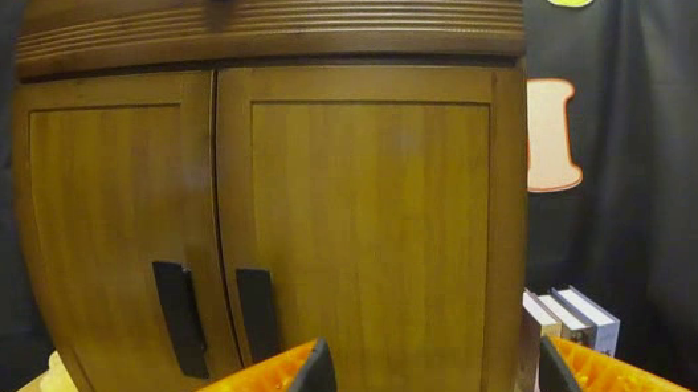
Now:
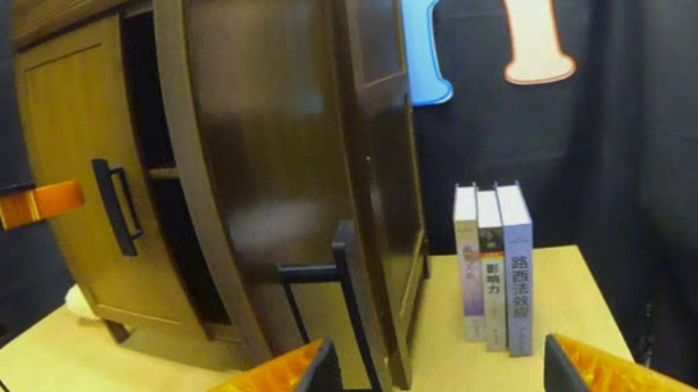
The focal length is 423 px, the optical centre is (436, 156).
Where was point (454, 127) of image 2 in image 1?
hidden
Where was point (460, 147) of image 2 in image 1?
hidden
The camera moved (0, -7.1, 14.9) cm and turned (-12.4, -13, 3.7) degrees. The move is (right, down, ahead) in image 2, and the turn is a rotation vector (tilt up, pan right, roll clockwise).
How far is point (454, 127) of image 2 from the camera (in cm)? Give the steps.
In image 1: hidden, so can't triangulate
Depth ≈ 93.0 cm
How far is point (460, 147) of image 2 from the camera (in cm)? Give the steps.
In image 1: hidden, so can't triangulate
Depth ≈ 94.2 cm
